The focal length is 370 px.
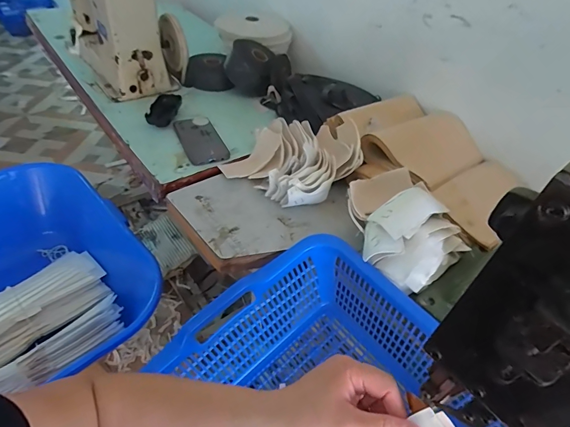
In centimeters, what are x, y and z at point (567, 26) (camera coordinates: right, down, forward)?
(44.6, -29.6, 57.7)

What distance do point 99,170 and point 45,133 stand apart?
413mm

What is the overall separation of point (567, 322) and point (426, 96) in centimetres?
71.6

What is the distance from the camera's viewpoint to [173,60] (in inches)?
35.36

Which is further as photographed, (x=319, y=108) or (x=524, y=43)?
(x=319, y=108)

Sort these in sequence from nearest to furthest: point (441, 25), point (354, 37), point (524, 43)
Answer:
point (524, 43)
point (441, 25)
point (354, 37)

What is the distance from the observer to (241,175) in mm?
669

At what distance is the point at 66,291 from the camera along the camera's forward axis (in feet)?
2.362

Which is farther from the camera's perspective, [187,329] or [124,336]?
[124,336]

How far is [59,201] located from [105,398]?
65.4cm

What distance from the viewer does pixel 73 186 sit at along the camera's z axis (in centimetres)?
81.4

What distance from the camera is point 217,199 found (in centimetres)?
62.8

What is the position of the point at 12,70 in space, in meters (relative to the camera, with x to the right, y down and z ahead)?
(-1.652, -0.866, 2.216)

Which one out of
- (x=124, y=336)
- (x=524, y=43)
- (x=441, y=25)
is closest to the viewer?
(x=124, y=336)

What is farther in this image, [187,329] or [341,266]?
[341,266]

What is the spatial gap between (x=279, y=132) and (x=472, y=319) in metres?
0.538

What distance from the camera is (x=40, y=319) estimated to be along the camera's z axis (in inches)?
26.67

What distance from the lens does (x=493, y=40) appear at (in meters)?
0.653

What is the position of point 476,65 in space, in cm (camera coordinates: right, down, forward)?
(36.2, -28.0, 69.2)

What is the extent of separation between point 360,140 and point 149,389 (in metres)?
0.516

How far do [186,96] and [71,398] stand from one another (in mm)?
709

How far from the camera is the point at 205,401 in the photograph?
328 millimetres

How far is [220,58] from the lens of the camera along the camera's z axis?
92.6cm
